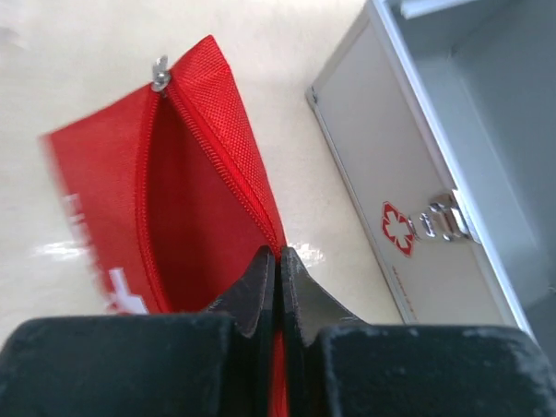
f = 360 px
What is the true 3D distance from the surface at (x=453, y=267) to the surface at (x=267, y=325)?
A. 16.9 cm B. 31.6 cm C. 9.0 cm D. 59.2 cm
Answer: A. 16.9 cm
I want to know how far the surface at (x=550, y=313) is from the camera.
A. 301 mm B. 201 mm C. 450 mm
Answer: A. 301 mm
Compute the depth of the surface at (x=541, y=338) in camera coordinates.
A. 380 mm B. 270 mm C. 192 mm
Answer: B. 270 mm
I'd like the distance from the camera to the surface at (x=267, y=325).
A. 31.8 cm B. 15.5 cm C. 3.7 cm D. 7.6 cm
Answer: D. 7.6 cm
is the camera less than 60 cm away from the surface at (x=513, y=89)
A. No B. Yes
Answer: B. Yes
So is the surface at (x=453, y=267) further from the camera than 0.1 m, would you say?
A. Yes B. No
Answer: A. Yes
